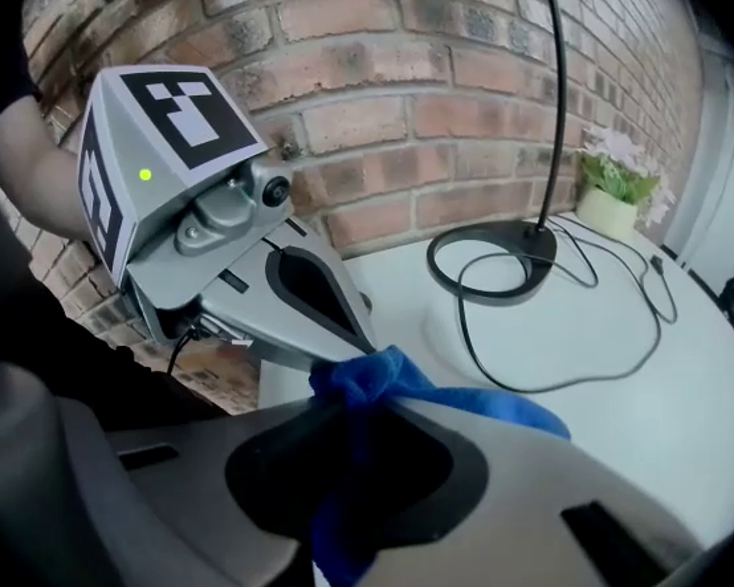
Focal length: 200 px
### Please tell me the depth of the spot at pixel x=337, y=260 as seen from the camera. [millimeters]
142 millimeters

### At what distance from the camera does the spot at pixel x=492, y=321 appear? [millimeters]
176 millimeters

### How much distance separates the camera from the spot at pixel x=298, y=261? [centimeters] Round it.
12 centimeters

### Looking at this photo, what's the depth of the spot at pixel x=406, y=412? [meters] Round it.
0.08 meters

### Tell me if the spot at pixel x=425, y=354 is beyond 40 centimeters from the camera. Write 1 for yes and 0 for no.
0

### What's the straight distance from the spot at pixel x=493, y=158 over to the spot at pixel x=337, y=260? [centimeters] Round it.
28 centimeters

